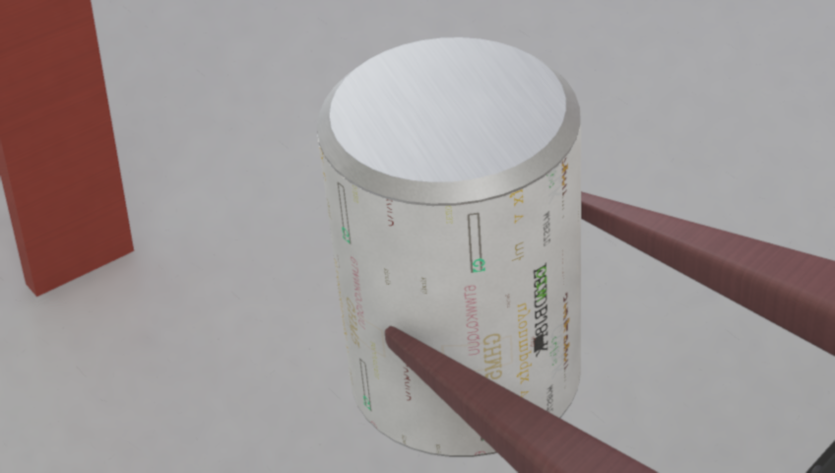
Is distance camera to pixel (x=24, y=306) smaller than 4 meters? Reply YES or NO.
YES
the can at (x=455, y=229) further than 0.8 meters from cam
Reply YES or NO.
NO
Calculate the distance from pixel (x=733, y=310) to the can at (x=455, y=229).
1.9 meters
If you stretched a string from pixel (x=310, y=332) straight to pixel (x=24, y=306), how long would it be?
0.4 meters
